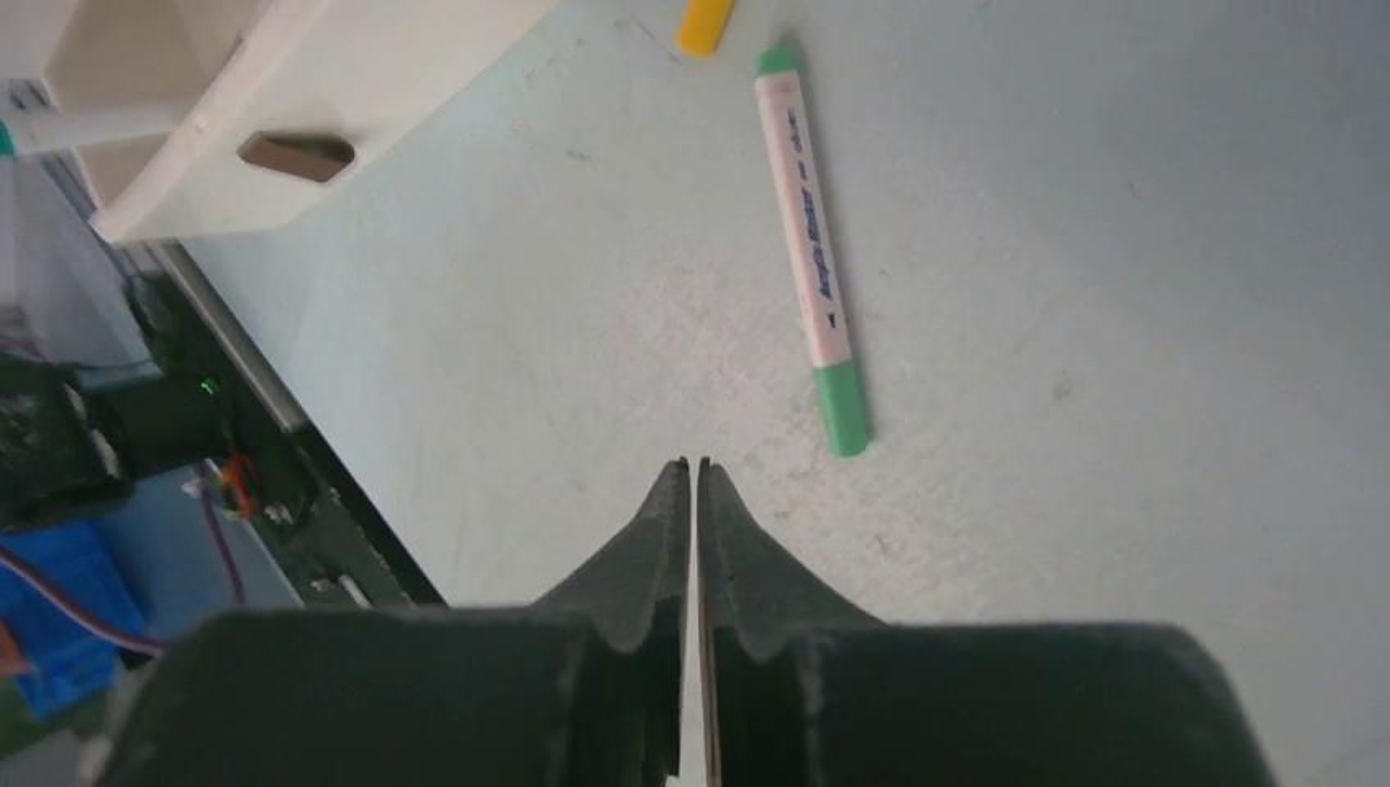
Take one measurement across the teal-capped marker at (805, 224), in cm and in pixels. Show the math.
Actual size ≈ 12.4 cm
Edges: (771, 50), (851, 454)
Size in pixels = √((851 − 771)² + (454 − 50)²) = 412 px
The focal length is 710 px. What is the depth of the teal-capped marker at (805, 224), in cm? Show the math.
Distance = focal length × actual size / size in pixels = 710 × 12.4 / 412 = 21.4 cm
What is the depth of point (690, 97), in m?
0.227
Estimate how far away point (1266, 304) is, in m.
0.162
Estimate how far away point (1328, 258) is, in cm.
15.4
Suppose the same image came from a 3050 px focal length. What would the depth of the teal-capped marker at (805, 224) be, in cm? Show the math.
Distance = focal length × actual size / size in pixels = 3050 × 12.4 / 412 = 91.8 cm
